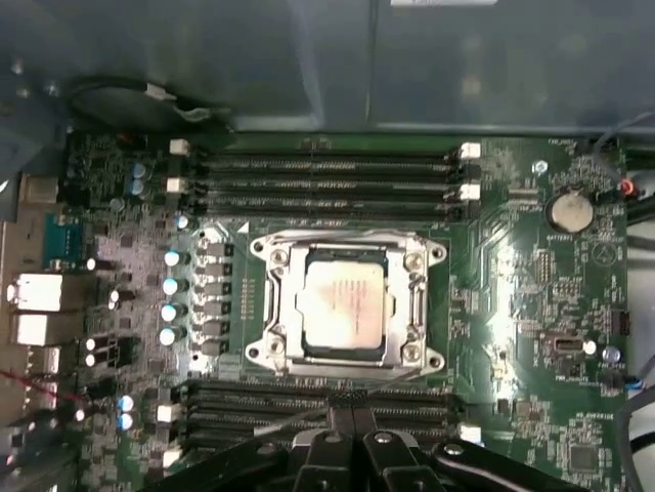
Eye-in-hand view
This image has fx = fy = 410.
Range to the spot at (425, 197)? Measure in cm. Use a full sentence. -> The spot at (425, 197) sits 21.0 centimeters from the camera.
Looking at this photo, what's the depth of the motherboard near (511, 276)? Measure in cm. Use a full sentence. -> The motherboard near (511, 276) is at a depth of 20.8 centimeters.
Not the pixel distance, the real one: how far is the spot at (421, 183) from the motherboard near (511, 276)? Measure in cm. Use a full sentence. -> As the crow flies, the spot at (421, 183) to the motherboard near (511, 276) is 6.6 centimeters.
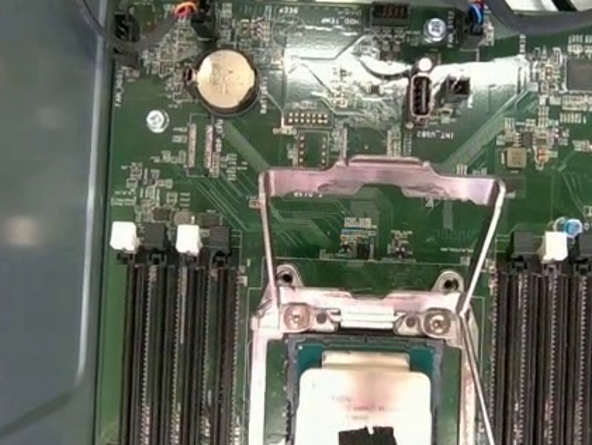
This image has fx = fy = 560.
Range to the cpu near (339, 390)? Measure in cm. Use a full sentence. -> The cpu near (339, 390) sits 17.9 centimeters from the camera.
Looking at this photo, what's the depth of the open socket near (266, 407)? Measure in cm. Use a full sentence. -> The open socket near (266, 407) is at a depth of 18.8 centimeters.
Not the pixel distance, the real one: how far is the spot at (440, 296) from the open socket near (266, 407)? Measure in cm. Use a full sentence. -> As the crow flies, the spot at (440, 296) to the open socket near (266, 407) is 6.9 centimeters.
